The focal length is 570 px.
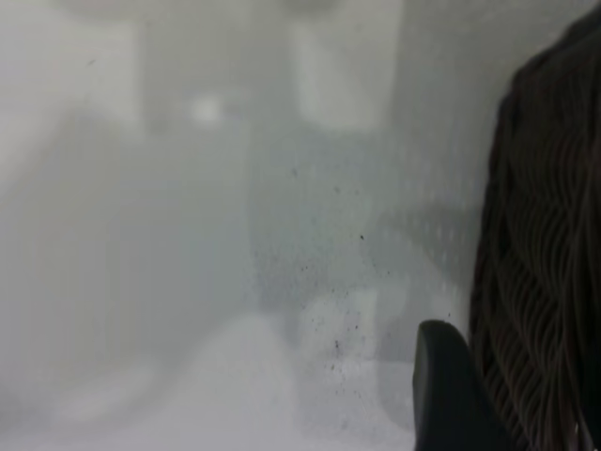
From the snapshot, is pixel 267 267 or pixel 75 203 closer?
pixel 75 203

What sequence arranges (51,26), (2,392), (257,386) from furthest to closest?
(257,386) → (2,392) → (51,26)

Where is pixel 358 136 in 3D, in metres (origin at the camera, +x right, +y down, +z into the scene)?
(0.018, -0.034, 0.204)

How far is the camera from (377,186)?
211mm

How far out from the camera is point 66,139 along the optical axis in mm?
180

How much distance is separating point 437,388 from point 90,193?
0.134 m

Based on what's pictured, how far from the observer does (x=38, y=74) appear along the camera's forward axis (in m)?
0.174

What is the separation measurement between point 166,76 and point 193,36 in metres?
0.015

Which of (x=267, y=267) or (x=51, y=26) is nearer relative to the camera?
(x=51, y=26)

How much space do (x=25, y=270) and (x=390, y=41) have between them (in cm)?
14.3

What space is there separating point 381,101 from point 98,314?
0.122 metres

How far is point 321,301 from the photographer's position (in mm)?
217

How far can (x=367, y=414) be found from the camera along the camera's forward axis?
0.235m

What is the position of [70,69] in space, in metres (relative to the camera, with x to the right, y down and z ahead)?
(-0.071, -0.049, 0.176)

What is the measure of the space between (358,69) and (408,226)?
61 mm

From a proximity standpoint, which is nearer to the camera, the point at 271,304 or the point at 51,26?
the point at 51,26

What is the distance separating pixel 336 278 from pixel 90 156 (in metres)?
0.095

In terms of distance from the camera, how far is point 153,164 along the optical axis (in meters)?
0.189

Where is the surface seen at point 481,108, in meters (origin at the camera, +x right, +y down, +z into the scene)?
(0.064, -0.046, 0.213)

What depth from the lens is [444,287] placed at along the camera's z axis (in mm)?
228

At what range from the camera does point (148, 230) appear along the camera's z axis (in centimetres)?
19.4

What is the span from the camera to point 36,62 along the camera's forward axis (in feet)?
0.568

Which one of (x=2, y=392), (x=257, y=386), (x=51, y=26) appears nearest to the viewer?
(x=51, y=26)
